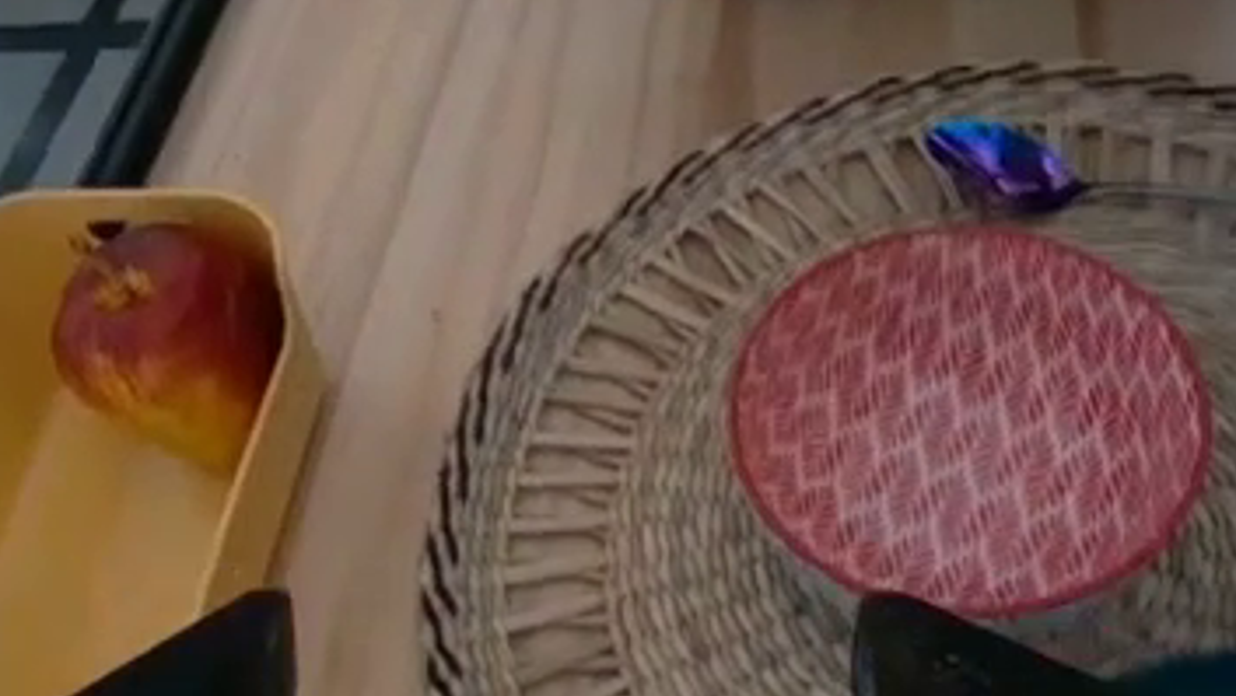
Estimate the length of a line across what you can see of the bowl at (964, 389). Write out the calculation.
Physical size ≈ 11.8 cm
Opposite edges: (734, 440), (1209, 407)
Size in the image = √((1209 - 734)² + (440 - 407)²) = 476 px
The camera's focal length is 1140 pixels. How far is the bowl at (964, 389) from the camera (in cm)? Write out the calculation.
Distance = focal length · physical size / size in the image = 1140 · 11.8 / 476 = 28.3 cm
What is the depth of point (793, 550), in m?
0.290
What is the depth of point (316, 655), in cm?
37.9
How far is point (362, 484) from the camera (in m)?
0.408
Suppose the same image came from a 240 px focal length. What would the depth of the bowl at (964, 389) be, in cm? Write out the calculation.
Distance = focal length · physical size / size in the image = 240 · 11.8 / 476 = 5.9 cm
